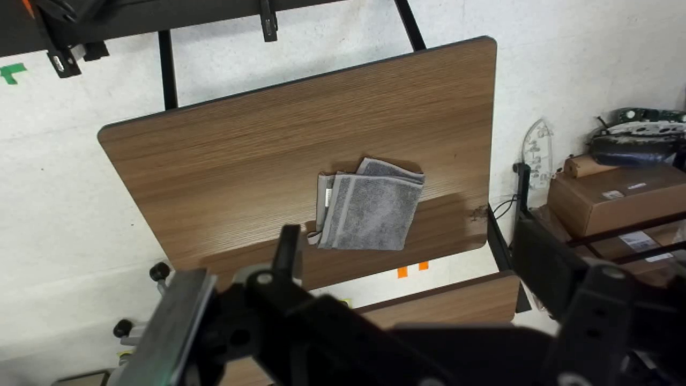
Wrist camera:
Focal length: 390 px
the depth at the towel? (in cm) Digits only.
=> 75.8
Compute the depth of the brown tabletop seen at [241, 155] in camera coordinates. (in cm) Digits only.
=> 65.3
